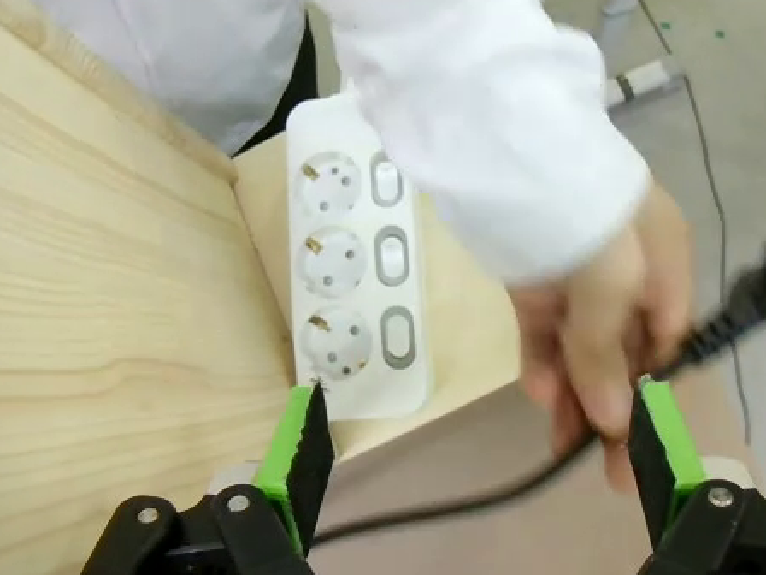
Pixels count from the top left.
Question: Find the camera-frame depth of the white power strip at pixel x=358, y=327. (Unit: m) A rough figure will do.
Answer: Around 0.31 m.

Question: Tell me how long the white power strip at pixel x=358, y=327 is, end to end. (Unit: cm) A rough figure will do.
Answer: It's 17 cm long.

